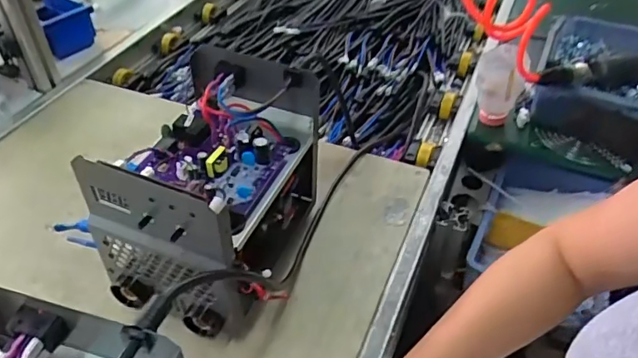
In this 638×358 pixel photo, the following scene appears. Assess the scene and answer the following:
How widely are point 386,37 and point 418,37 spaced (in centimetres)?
7.0

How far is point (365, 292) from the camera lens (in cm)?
57.6

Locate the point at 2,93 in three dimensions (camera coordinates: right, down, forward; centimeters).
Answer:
(-50.6, -13.7, 84.7)

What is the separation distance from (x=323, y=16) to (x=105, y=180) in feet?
2.720

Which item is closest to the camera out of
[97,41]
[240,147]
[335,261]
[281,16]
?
[240,147]

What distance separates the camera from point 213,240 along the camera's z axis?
0.440 metres

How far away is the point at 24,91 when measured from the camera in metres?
0.847

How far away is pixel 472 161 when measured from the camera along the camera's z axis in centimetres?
75.9

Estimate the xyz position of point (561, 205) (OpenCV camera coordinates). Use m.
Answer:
(0.349, 0.038, 0.762)

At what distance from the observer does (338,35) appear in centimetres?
108.7

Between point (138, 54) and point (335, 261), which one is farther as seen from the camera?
point (138, 54)

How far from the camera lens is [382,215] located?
2.155ft

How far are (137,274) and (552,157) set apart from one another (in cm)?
57.6

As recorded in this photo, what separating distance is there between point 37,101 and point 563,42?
84.6 centimetres

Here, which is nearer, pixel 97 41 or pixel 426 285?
pixel 426 285

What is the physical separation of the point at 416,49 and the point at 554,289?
70.5cm

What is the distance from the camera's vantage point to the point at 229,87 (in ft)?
1.813

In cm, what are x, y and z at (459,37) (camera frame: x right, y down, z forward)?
(29.6, -29.9, 111.8)

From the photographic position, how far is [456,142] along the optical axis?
780mm

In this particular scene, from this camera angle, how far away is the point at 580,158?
744 mm

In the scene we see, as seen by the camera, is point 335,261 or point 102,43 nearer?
point 335,261

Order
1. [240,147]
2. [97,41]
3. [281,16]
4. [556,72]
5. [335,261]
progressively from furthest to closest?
[281,16]
[97,41]
[556,72]
[335,261]
[240,147]

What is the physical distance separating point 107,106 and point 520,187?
0.631m
